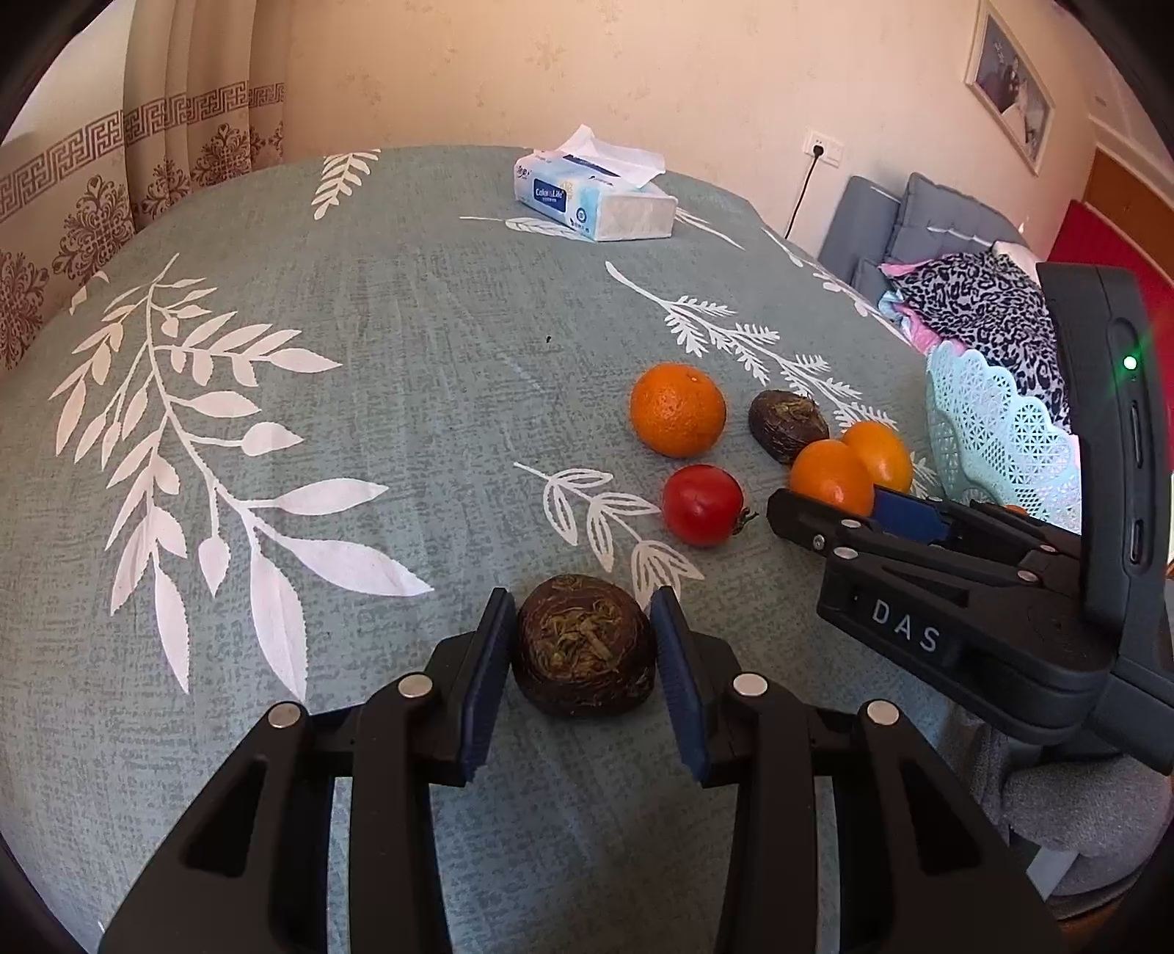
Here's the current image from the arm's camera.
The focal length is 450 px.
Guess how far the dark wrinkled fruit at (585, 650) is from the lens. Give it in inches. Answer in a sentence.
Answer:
From the lens, the dark wrinkled fruit at (585, 650) is about 4.1 in away.
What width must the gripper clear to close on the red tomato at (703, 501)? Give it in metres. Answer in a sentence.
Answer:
A grasp on the red tomato at (703, 501) requires a jaw opening of about 0.029 m.
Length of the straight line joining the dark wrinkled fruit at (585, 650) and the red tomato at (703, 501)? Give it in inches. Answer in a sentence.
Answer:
Measured in 3D, the distance from the dark wrinkled fruit at (585, 650) to the red tomato at (703, 501) is 2.6 in.
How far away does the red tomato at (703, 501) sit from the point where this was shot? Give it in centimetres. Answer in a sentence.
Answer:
The range from the camera to the red tomato at (703, 501) is 14.6 cm.
